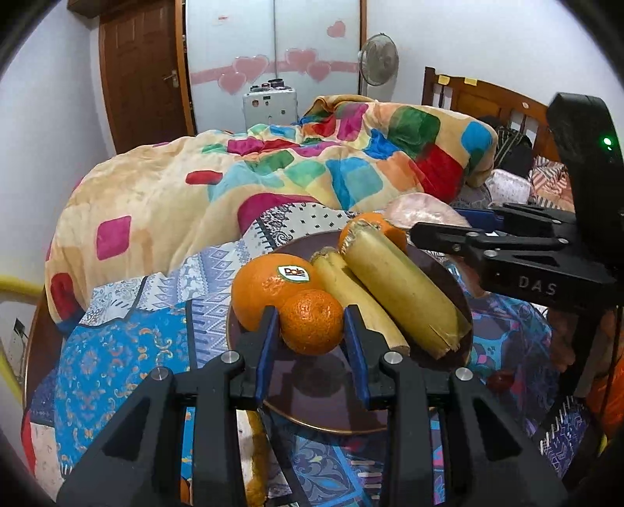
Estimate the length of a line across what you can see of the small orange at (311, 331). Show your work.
Actual size: about 3.4 cm
Endpoints: (311, 289), (311, 355)
Apparent size = 355 - 289 = 66 px
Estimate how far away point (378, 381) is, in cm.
6.6
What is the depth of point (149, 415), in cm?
4.2
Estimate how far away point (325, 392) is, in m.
0.137
